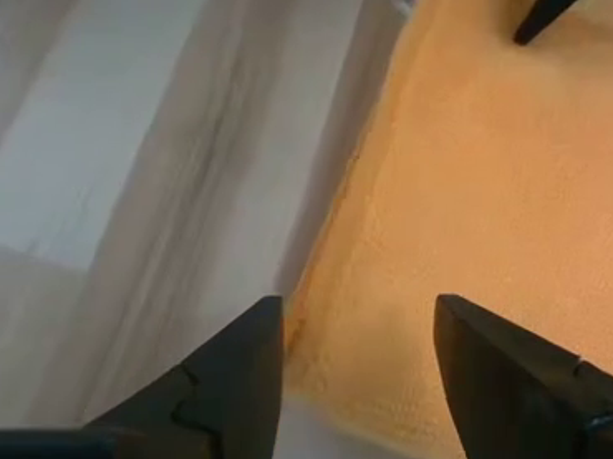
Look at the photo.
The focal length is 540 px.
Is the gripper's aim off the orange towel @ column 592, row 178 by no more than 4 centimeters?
no
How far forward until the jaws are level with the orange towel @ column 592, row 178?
That'd be 5 centimeters.
